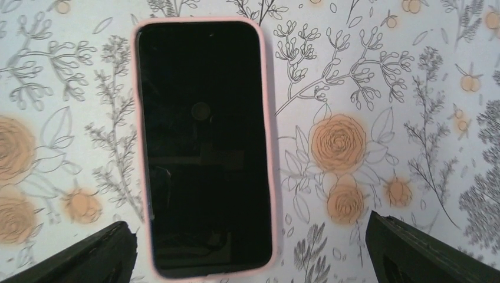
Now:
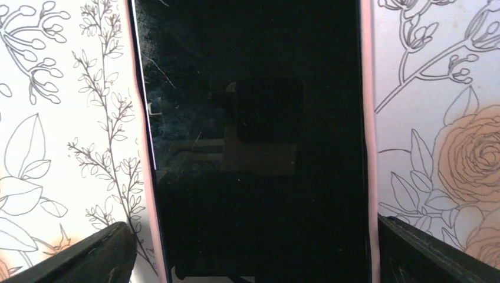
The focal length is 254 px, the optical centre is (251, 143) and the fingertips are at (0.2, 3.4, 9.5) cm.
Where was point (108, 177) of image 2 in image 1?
[111, 149]
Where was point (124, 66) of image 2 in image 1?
[127, 81]
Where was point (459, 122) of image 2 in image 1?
[321, 123]
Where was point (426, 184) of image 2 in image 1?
[305, 158]
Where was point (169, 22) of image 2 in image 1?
[157, 58]
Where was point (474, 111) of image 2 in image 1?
[329, 117]
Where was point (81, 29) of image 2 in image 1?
[102, 58]
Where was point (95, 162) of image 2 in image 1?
[103, 138]
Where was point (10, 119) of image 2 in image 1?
[49, 109]
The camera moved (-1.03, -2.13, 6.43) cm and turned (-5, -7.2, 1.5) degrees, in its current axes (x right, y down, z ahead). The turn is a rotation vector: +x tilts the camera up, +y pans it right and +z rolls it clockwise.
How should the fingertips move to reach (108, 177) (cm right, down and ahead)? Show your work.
Match in image 1: (111, 149)
Lens distortion: small
With the camera's turn undone = (111, 149) rotated by (5, 7.2, -1.5) degrees = (150, 130)
Shift in y = 130 - 177 = -47 px
Pixels from centre = 130 - 143 = -13 px
Depth = (focal length * move down - pixels from centre * move ahead) / shift = (254 * (-2.13) - (-13) * 6.43) / (-47) = (-541.02 - (-83.59)) / (-47) = -457.43 / (-47) = 9.7 cm
Right of the camera = (x - centre x) * depth / focal length = (108 - 251) * 9.7 / 254 = -5.5 cm
Down from the camera = (y - centre y) * depth / focal length = (177 - 143) * 9.7 / 254 = 1.3 cm
Offset = (right, down, depth) - fingertips = (-5.5, 1.3, 9.7) - (0.2, 3.4, 9.5) = (-5.7, -2.1, 0.2) cm
Between the fingers? no
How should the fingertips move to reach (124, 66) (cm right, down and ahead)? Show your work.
Match in image 1: (127, 81)
Lens distortion: small
With the camera's turn undone = (127, 81) rotated by (5, 7.2, -1.5) degrees = (160, 64)
Shift in x = 160 - 124 = 36 px
Pixels from centre = 160 - 251 = -91 px
Depth = (focal length * move right - pixels from centre * move ahead) / shift = (254 * (-1.03) - (-91) * 6.43) / 36 = (-261.62 - (-585.13)) / 36 = 323.51 / 36 = 9.0 cm
Right of the camera = (x - centre x) * depth / focal length = (124 - 251) * 9.0 / 254 = -4.5 cm
Down from the camera = (y - centre y) * depth / focal length = (66 - 143) * 9.0 / 254 = -2.7 cm
Offset = (right, down, depth) - fingertips = (-4.5, -2.7, 9.0) - (0.2, 3.4, 9.5) = (-4.7, -6.1, -0.5) cm
Between the fingers? no
